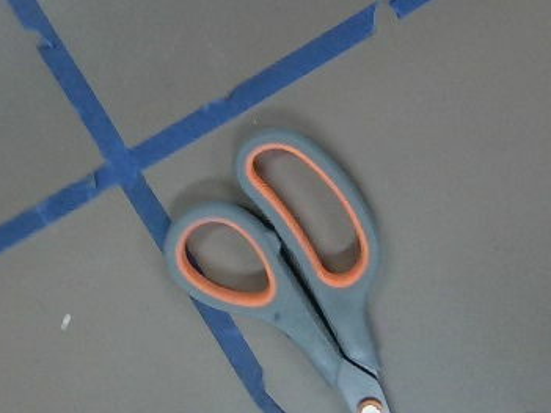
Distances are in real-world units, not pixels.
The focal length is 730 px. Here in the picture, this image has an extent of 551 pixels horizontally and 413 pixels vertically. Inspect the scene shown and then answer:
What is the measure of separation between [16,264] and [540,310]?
0.207 metres

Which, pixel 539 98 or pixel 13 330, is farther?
pixel 13 330

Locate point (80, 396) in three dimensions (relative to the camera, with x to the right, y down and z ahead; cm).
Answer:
(-8.1, 7.8, 30.1)

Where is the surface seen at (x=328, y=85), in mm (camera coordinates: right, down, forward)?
(20, -45, 270)

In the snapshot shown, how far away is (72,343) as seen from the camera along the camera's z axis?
296 mm

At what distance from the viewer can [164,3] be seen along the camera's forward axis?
265 mm

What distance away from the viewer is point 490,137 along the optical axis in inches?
10.75

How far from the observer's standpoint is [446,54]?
26.7cm

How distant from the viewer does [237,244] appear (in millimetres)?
285

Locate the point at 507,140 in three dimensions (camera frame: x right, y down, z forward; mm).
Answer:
(86, -25, 273)

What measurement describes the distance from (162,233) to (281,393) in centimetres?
8.1

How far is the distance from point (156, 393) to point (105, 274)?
5.4 centimetres

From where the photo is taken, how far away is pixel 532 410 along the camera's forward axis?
0.297 m

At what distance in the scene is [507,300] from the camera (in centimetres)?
28.7

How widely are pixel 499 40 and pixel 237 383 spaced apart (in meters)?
0.168

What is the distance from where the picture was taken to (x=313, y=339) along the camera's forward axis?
0.940ft

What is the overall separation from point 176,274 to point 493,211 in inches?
4.88

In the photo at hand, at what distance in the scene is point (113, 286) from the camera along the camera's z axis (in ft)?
0.952

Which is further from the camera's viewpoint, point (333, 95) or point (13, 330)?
point (13, 330)

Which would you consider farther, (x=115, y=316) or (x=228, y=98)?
(x=115, y=316)

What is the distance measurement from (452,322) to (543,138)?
79mm
